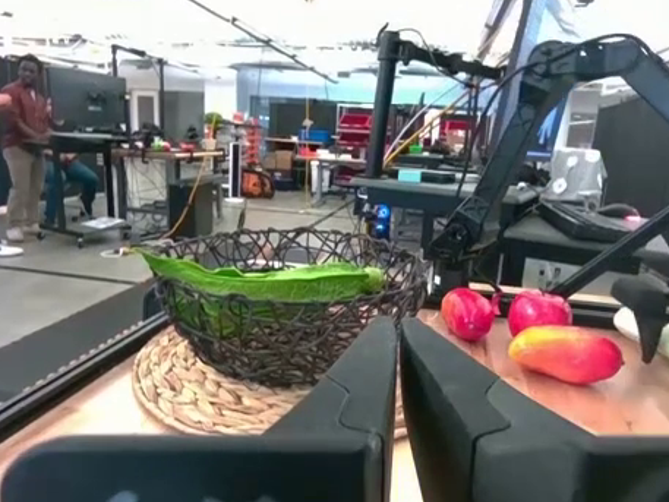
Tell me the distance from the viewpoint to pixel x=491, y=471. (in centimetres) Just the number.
5.2
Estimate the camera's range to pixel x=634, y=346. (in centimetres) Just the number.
60.6
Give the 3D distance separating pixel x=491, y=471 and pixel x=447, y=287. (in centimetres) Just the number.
69.3
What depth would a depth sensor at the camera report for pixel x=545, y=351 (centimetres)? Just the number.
50.6
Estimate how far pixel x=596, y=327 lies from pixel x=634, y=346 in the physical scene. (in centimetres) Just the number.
6.9
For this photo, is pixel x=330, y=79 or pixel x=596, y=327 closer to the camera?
pixel x=596, y=327
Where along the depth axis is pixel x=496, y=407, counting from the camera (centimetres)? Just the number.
6.4
